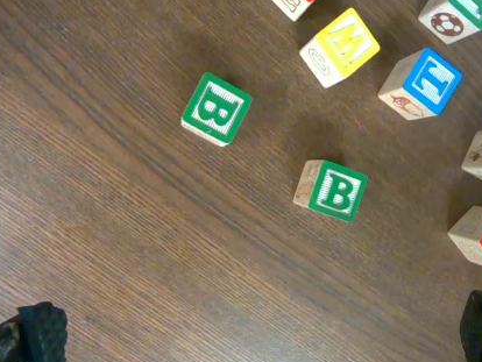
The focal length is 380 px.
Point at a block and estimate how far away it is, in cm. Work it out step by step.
Position in the image: (342, 47)
Edge pixels: (312, 72), (366, 28)
Span in pixels = √((366 - 312)² + (72 - 28)²) = 70 px
True span ≈ 4.0 cm
Depth = focal length · true span / span in pixels = 380 · 4.0 / 70 = 21.7 cm
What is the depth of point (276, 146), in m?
0.244
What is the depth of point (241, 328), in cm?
24.7
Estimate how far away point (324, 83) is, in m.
0.242
